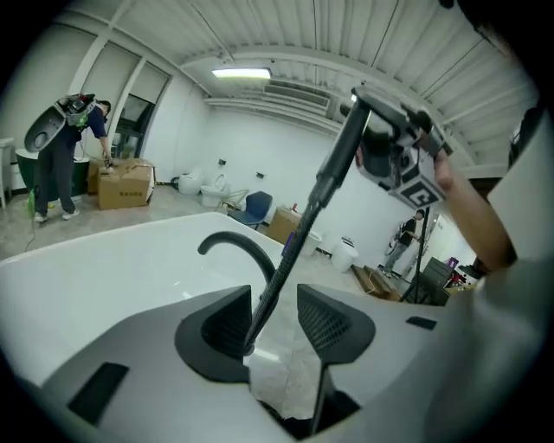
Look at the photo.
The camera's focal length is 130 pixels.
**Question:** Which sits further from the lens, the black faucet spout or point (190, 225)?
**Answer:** point (190, 225)

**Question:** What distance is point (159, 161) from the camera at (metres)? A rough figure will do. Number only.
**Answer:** 2.4

